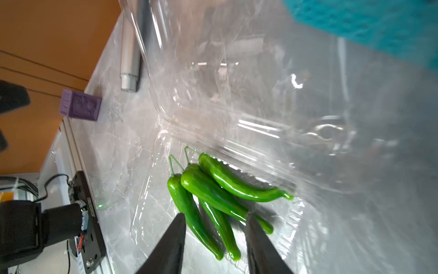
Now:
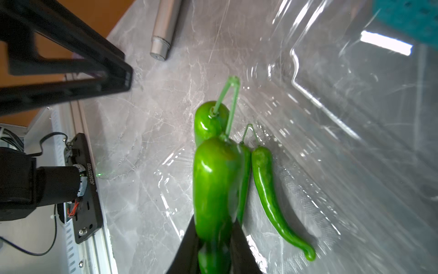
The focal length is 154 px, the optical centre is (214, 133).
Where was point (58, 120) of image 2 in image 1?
[61, 162]
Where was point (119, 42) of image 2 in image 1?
[100, 81]
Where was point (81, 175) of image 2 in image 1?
[83, 210]
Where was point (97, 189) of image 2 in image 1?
[98, 220]
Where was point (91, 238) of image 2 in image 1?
[98, 267]
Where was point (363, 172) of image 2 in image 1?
[309, 168]
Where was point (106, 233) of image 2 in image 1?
[109, 261]
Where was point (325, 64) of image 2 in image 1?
[263, 70]
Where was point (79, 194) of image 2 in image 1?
[82, 228]
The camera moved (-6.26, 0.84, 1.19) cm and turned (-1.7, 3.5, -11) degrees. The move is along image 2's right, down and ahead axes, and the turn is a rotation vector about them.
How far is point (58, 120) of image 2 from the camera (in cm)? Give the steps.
Match in image 1: (61, 162)
Lens distortion: small
Corrected for the turn = (61, 162) rotated by (1.7, -3.5, 11) degrees = (39, 127)
Disparity in x = 39 - 58 = -19 px
Pixels from centre = 39 - 214 = -175 px
Depth = (focal length * move right - pixels from centre * move ahead) / disparity = (154 * (-6.26) - (-175) * 1.19) / (-19) = (-964.04 - (-208.25)) / (-19) = -755.79 / (-19) = 39.8 cm
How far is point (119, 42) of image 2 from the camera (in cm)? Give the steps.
Match in image 1: (100, 81)
Lens distortion: small, but non-square pixels can throw off triangulation
Estimated depth ≈ 34.7 cm
